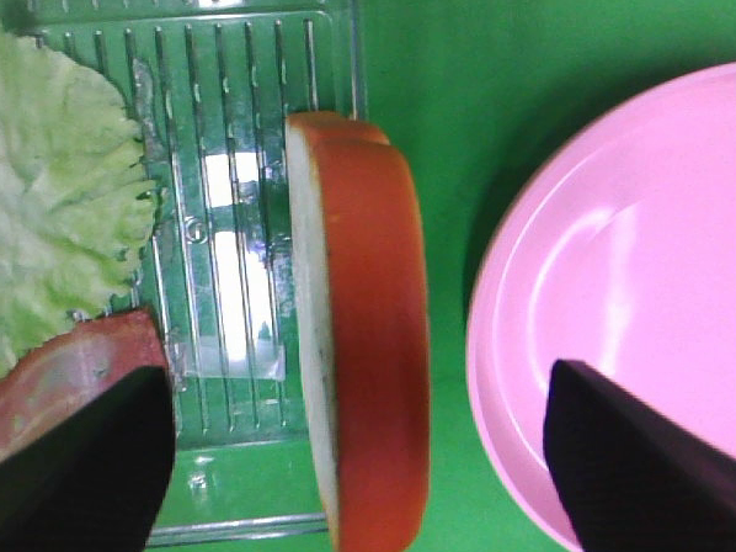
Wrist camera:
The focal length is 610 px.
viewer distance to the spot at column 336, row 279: 4 inches
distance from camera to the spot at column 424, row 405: 5 inches
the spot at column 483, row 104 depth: 9 inches
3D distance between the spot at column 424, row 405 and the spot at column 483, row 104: 6 inches
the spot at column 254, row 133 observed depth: 9 inches
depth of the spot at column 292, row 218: 9 inches
